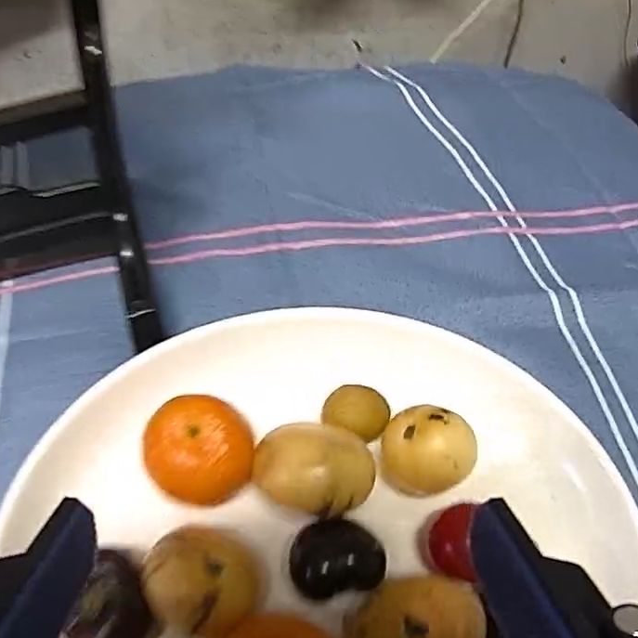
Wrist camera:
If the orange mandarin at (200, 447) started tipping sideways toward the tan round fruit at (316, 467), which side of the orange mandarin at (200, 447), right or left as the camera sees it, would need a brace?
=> Right.
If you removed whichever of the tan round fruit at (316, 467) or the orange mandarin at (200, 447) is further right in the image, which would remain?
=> The orange mandarin.
